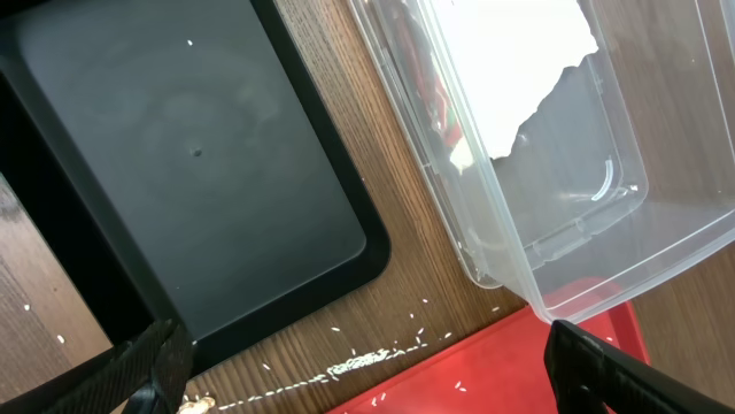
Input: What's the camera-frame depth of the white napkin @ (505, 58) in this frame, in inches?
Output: Depth: 11.2 inches.
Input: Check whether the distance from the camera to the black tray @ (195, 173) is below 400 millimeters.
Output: Yes.
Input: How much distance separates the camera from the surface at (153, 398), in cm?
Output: I'd say 8.3 centimeters.
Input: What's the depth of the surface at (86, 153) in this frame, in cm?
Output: 25.6 centimeters.
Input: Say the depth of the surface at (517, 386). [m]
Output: 0.331 meters, roughly.
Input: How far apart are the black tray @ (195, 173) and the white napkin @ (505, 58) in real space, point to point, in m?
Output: About 0.247 meters apart.
